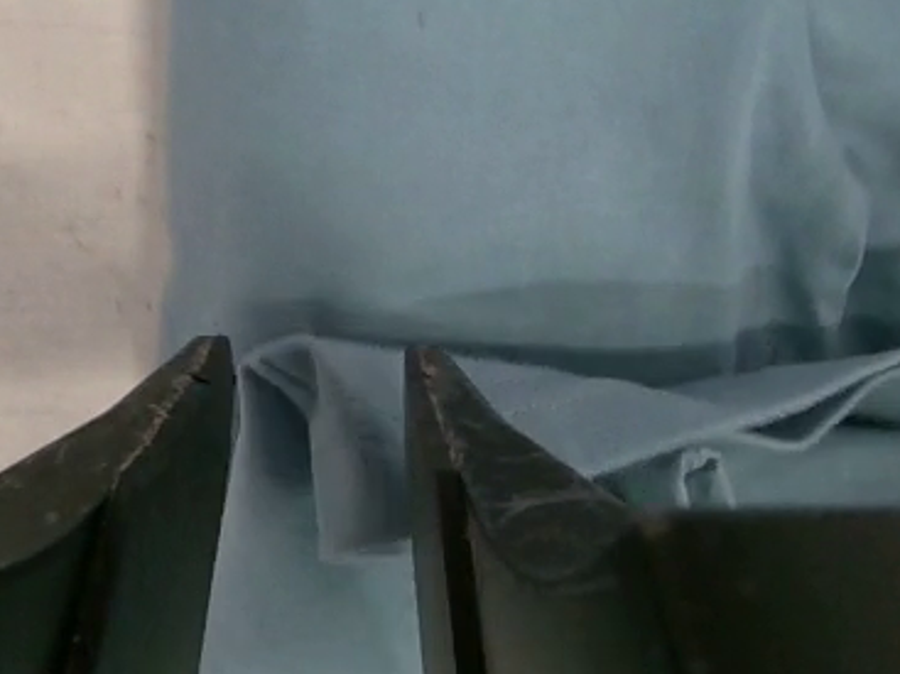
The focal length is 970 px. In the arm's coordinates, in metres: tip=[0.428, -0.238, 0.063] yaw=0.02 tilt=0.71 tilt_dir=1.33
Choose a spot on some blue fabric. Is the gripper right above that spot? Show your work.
Blue fabric: at (665, 25)
Where the gripper would land: (281, 307)
Gap right in the picture ~ 0.076 m
Gap up in the picture ~ 0.053 m
Picture right, in the arm's axes = (cos(yaw), sin(yaw)) = (cos(0.02), sin(0.02)) = (1.000, 0.020)
Picture up, in the arm's axes = (-sin(yaw), cos(yaw)) = (-0.020, 1.000)
Move = gap right * picture right + gap up * picture up = 0.076 * (1.000, 0.020) + 0.053 * (-0.020, 1.000) = (0.075, 0.055) m
Goal = tip + move = (0.428, -0.238) + (0.075, 0.055) = (0.503, -0.183) m
Distance to move = sqrt(0.075**2 + 0.055**2) = 0.093 m
Lined up (within 0.02 m)? 0.093 >= 0.02, so no
